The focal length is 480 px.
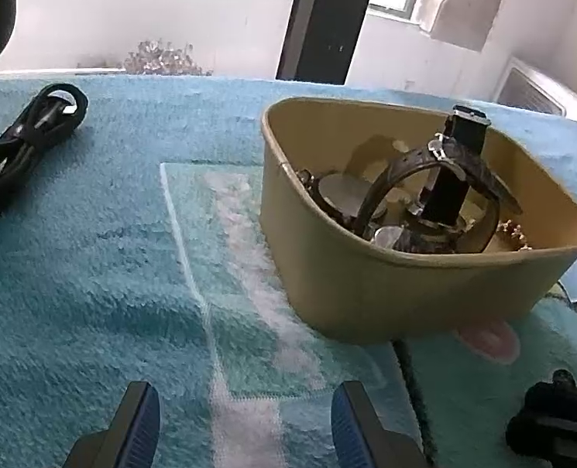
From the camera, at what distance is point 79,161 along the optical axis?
0.233m

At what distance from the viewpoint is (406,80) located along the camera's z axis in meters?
2.038

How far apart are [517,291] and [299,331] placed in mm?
98

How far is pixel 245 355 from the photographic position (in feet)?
0.543

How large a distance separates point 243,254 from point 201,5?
1.642 m

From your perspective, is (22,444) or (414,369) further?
(414,369)

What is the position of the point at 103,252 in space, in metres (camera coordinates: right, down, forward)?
(-0.076, 0.007, 0.187)

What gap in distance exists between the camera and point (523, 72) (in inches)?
76.81

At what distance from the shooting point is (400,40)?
6.225 feet

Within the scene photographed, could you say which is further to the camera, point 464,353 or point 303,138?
point 303,138

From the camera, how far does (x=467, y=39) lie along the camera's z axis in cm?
191.7

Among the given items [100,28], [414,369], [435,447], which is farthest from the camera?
[100,28]

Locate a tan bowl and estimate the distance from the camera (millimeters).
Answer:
[406, 296], 165 millimeters

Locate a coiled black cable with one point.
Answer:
(19, 149)

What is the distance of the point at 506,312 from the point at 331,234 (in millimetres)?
111

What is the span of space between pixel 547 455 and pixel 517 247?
130mm

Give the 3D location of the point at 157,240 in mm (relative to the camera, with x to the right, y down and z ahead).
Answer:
(-56, 3, 200)

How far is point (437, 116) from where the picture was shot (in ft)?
0.827

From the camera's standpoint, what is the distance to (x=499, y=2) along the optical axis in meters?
1.814
